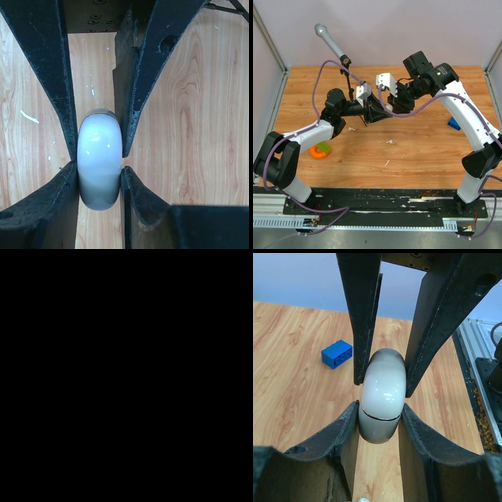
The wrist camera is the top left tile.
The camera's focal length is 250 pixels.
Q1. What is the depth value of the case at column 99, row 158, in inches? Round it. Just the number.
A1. 5

